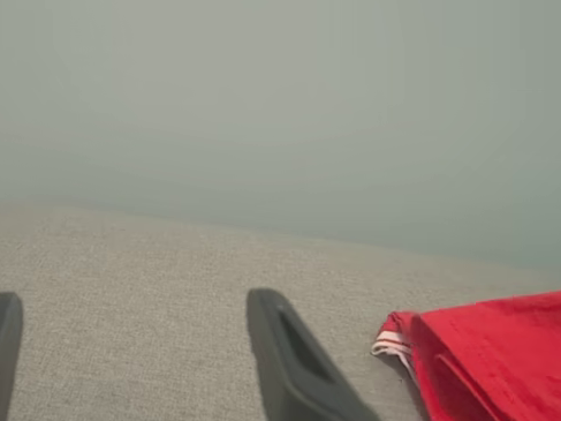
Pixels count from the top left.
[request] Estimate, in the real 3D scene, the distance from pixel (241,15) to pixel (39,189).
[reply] 398 mm
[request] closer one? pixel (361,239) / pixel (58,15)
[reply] Pixel (58,15)
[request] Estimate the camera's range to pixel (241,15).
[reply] 784 mm
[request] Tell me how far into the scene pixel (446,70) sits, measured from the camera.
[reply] 828 mm
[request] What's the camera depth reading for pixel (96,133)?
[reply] 825 mm
